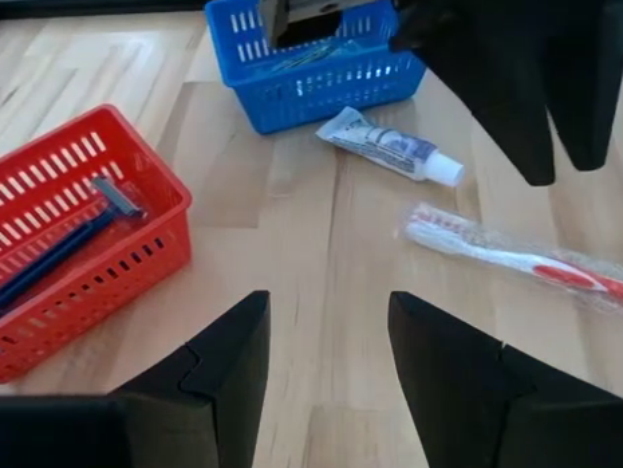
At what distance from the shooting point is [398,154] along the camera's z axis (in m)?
0.281

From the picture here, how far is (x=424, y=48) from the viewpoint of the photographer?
0.175 m

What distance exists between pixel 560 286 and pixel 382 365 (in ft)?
0.354

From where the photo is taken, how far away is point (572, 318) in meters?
0.230

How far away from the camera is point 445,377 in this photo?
76mm

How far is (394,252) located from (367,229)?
2.2 cm

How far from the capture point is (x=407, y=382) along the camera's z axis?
94 mm

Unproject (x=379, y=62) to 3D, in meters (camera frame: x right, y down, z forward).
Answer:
(0.045, -0.115, 0.292)

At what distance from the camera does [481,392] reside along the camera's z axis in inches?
2.55

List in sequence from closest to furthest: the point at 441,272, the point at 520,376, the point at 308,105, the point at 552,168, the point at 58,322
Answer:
the point at 520,376 < the point at 552,168 < the point at 58,322 < the point at 441,272 < the point at 308,105

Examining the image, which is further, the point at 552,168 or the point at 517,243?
the point at 517,243

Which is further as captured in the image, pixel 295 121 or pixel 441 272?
pixel 295 121

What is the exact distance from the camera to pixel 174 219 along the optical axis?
0.723 ft

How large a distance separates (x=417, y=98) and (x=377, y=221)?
0.397ft

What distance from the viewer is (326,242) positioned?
0.267m

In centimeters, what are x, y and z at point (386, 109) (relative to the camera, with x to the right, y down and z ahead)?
(5.6, -9.4, 33.1)

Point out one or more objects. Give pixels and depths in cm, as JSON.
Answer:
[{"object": "small white tube", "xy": [389, 145], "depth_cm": 28.2}, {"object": "dark blue razor", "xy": [48, 256], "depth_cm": 26.2}]

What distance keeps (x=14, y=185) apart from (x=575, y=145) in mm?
300
